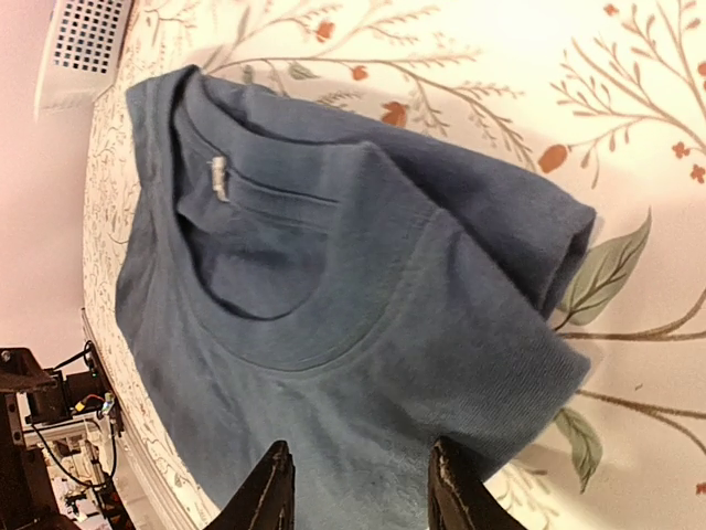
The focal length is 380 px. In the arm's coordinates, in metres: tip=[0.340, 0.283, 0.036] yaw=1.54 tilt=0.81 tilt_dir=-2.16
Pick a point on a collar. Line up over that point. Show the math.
Collar: at (331, 331)
Going straight down, the gripper lands at: (399, 431)
Error right in the picture ≈ -0.024 m
Error up in the picture ≈ 0.029 m
Picture right, in the arm's axes = (cos(yaw), sin(yaw)) = (cos(1.54), sin(1.54)) = (0.031, 1.000)
Picture up, in the arm's axes = (-sin(yaw), cos(yaw)) = (-1.000, 0.031)
Move = error right × picture right + error up × picture up = -0.024 × (0.031, 1.000) + 0.029 × (-1.000, 0.031) = (-0.030, -0.023) m
Target = tip + move = (0.340, 0.283) + (-0.030, -0.023) = (0.310, 0.260) m
Distance to move = √((-0.030)² + (-0.023)²) = 0.038 m
Lined up before moving (within 0.02 m)? 0.038 ≥ 0.02, so no
